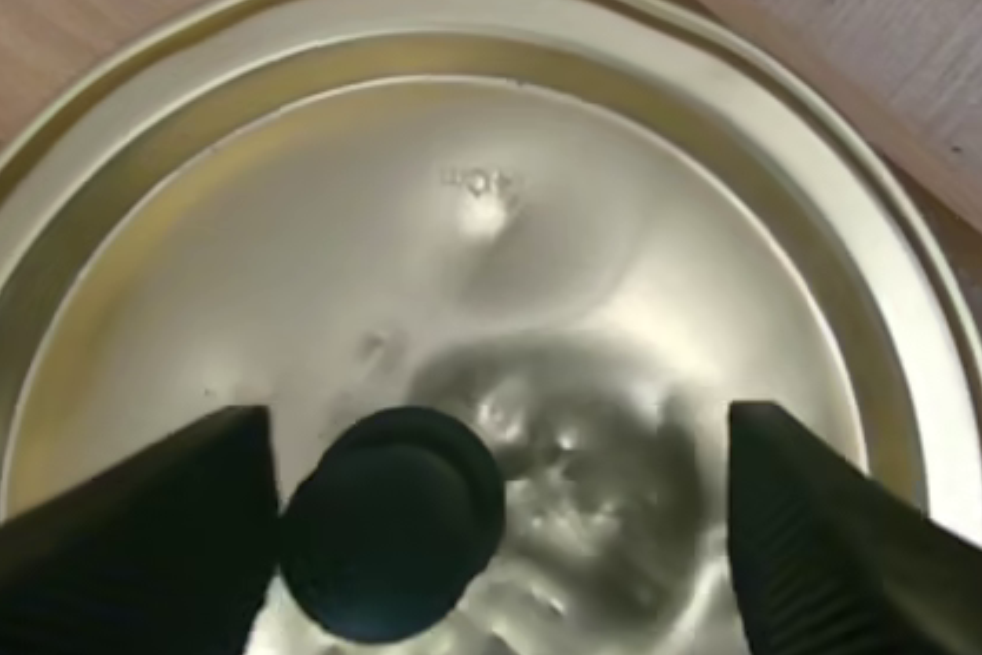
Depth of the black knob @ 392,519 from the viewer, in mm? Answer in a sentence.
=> Measured from the camera, the black knob @ 392,519 is 108 millimetres away.
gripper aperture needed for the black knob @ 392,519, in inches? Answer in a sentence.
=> The black knob @ 392,519 is approximately 0.9 inches in width.
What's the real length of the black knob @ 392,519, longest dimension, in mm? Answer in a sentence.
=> End to end, the black knob @ 392,519 spans about 33 millimetres.
